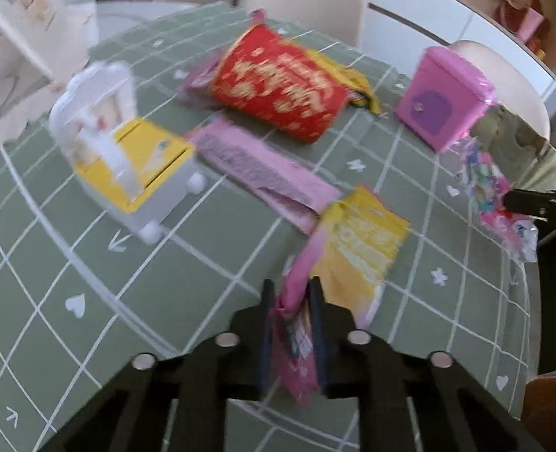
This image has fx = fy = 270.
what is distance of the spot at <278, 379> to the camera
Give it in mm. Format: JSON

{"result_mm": 118}

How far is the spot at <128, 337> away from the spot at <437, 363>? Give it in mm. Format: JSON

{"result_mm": 133}

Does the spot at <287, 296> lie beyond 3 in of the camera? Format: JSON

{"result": true}

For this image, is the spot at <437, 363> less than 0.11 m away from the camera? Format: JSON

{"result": true}

